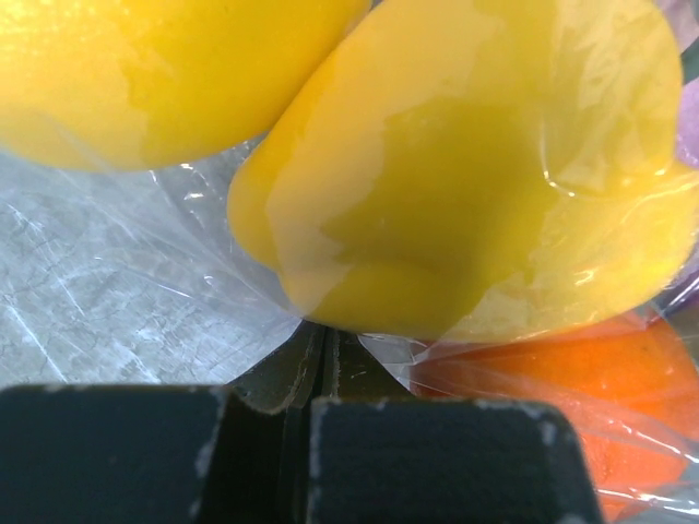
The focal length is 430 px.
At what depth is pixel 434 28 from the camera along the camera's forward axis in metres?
0.07

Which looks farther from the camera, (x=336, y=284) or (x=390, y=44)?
(x=336, y=284)

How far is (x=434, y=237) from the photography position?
8.4 cm

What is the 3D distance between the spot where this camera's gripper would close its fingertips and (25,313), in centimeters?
11.5

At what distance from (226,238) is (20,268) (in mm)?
75

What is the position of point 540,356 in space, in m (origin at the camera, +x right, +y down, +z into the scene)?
(0.050, 0.024, 0.110)

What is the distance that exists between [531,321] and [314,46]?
73mm

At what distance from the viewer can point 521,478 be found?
3.0 cm

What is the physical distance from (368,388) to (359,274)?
0.99 inches

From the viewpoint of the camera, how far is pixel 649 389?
11.0cm

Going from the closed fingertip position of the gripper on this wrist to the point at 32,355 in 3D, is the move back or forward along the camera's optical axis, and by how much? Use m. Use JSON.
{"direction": "forward", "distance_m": 0.019}

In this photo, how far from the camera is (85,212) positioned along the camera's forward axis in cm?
13.9

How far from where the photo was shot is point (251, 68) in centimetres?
8.0

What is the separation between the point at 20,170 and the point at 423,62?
129 millimetres

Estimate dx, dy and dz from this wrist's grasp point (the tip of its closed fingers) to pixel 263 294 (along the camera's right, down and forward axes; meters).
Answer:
(-0.025, -0.007, 0.007)

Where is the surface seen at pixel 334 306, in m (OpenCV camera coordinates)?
(-0.003, 0.010, 0.103)

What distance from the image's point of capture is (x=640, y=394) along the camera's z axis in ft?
0.36

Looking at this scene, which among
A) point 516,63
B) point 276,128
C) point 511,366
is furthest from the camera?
point 511,366

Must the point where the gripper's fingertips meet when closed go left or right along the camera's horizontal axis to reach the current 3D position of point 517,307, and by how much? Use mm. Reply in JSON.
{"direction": "right", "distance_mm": 42}

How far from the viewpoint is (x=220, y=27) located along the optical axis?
0.243ft

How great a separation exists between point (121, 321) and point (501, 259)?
0.464 feet

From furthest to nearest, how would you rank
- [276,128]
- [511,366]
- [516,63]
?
[511,366], [276,128], [516,63]

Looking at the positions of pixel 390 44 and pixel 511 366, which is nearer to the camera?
pixel 390 44

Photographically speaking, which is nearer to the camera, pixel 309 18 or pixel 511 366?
pixel 309 18

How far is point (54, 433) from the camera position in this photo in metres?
0.03

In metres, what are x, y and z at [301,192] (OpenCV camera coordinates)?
(-0.009, -0.014, 0.086)

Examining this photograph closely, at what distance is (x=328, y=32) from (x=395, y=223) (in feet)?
0.13
